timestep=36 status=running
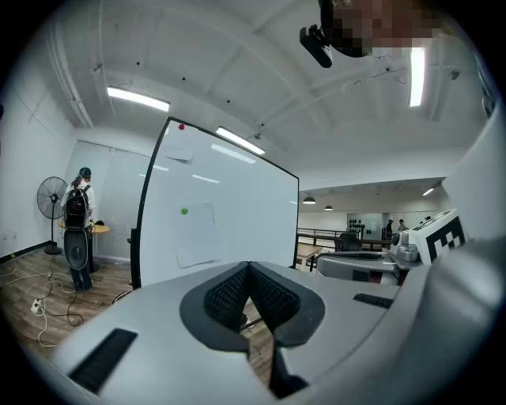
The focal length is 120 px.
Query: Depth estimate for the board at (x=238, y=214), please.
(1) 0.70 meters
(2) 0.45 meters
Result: (1) 0.70 meters
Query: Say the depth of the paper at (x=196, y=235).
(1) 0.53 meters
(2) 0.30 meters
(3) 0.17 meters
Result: (1) 0.53 meters
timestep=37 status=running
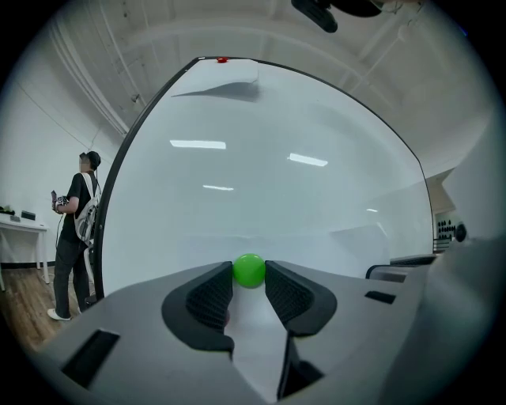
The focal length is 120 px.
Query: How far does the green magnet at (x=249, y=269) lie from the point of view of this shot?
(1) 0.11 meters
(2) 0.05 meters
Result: (1) 0.11 meters
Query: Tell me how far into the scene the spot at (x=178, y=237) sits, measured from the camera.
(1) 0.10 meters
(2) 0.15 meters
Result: (1) 0.10 meters
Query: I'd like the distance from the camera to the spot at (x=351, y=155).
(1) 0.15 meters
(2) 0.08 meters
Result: (1) 0.15 meters
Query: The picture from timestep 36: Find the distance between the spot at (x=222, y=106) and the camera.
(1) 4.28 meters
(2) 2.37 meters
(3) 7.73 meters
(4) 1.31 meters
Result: (2) 2.37 meters
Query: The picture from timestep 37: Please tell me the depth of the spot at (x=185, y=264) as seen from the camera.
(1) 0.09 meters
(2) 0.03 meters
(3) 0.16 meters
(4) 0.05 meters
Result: (1) 0.09 meters
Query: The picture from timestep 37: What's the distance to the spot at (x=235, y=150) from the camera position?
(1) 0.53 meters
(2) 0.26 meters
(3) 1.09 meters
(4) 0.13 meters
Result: (4) 0.13 meters
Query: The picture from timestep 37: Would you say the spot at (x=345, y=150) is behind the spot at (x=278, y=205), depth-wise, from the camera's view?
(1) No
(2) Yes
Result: (2) Yes
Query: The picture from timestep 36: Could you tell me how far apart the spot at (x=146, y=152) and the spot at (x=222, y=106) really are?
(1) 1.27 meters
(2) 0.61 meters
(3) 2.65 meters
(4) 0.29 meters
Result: (3) 2.65 meters
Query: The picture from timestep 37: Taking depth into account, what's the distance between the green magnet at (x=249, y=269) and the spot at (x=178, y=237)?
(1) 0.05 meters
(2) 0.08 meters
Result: (2) 0.08 meters
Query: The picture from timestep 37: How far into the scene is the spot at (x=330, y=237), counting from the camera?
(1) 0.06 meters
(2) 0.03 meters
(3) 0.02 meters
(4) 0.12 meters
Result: (4) 0.12 meters
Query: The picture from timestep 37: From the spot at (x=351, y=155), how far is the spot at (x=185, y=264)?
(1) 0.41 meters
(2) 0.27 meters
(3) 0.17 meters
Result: (2) 0.27 meters
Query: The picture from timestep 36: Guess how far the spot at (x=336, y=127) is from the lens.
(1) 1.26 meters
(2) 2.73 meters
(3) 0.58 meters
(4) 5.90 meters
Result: (2) 2.73 meters
